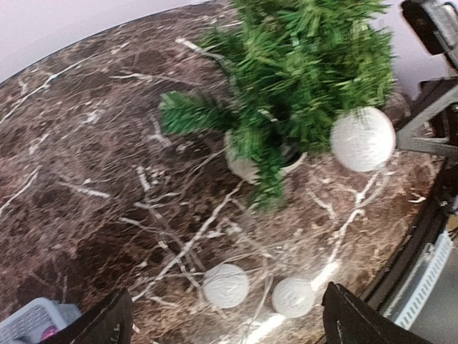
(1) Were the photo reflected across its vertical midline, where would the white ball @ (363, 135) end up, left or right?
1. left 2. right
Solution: 1
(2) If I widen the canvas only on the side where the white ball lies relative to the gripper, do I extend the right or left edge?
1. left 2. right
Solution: 2
